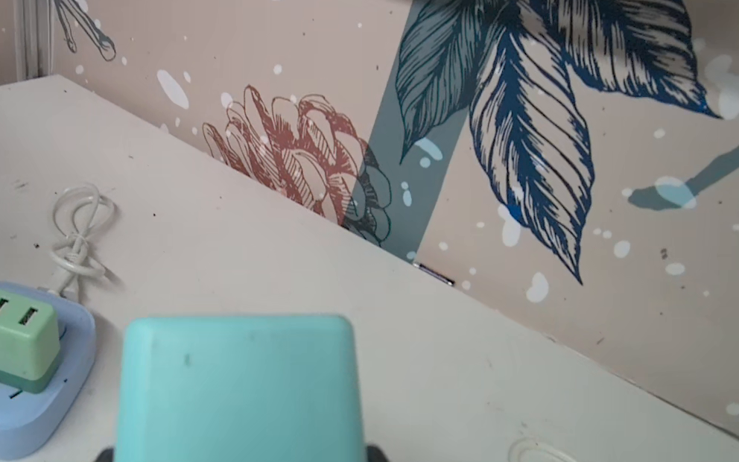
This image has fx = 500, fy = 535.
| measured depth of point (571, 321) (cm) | 54.9 |
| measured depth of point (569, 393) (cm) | 47.4 |
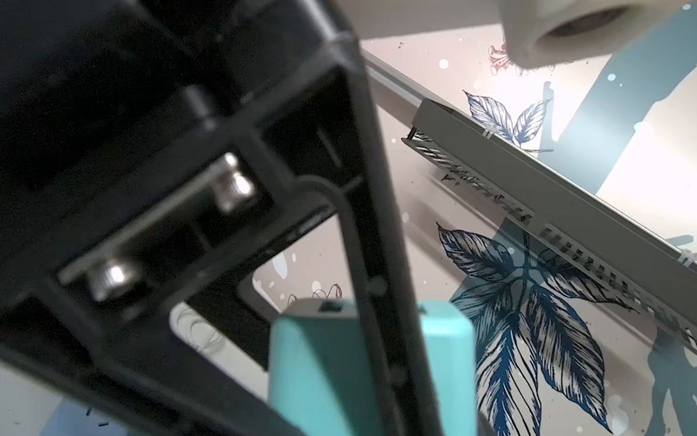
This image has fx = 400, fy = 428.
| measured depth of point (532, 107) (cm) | 61.0 |
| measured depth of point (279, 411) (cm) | 8.0 |
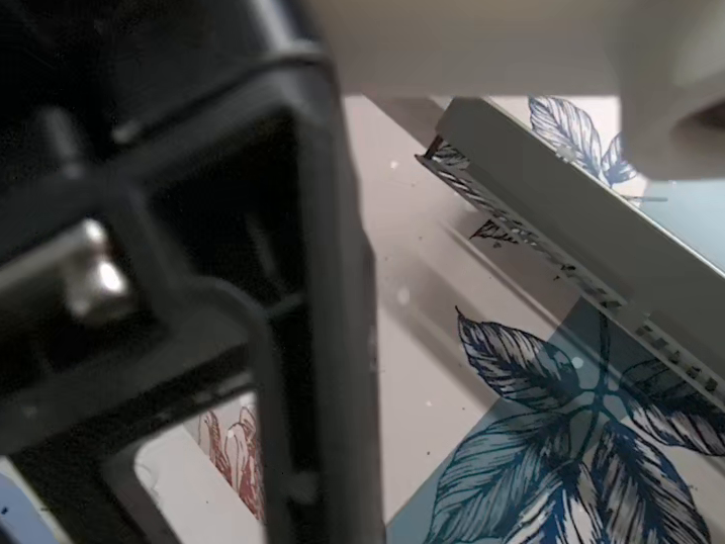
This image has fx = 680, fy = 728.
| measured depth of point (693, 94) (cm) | 9.0 |
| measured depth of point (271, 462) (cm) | 6.1 |
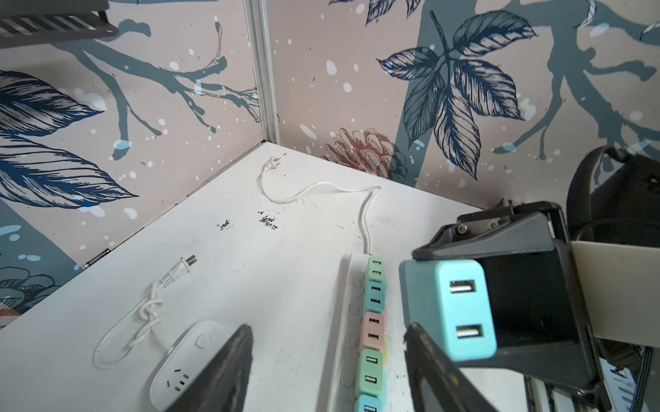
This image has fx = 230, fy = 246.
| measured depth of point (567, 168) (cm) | 51.3 |
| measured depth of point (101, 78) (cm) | 39.6 |
